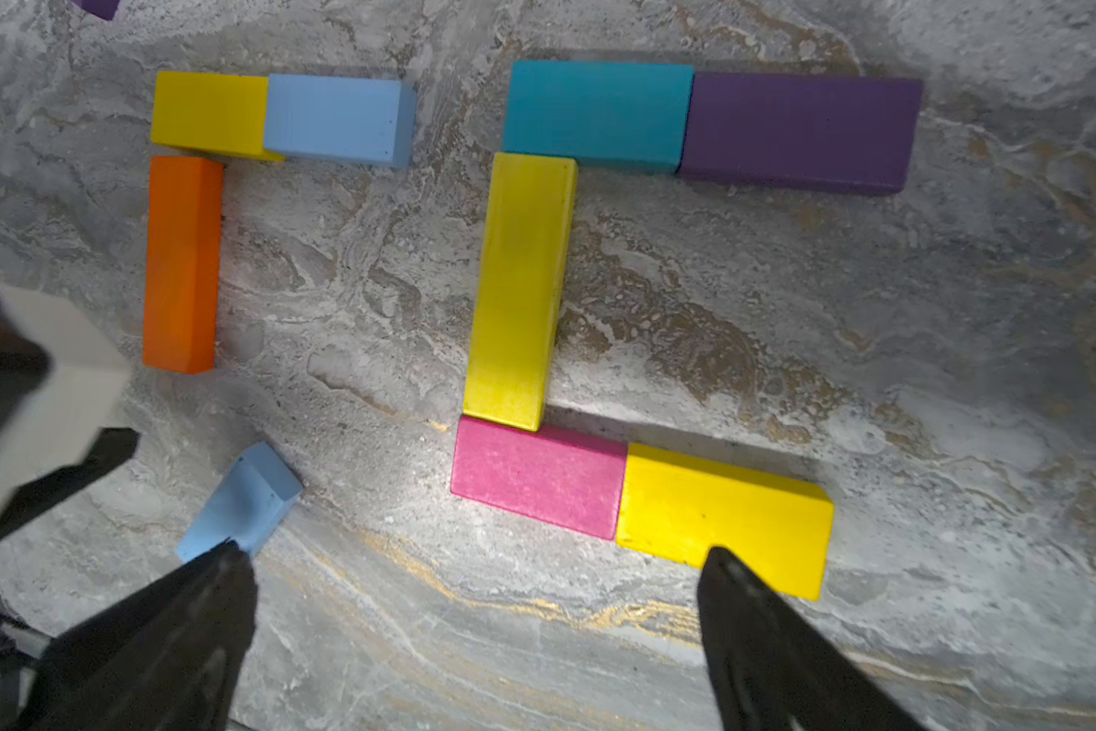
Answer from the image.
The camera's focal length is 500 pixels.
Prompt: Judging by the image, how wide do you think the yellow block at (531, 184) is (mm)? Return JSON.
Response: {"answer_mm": 29}

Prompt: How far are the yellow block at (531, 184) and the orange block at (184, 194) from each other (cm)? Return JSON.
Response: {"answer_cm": 15.6}

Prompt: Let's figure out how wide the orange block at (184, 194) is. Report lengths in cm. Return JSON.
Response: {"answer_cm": 3.2}

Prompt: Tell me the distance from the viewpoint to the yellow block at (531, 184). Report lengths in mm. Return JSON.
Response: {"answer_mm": 175}

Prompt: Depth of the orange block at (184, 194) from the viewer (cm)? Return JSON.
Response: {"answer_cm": 22.1}

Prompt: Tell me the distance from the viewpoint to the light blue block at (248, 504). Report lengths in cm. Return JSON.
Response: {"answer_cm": 21.3}

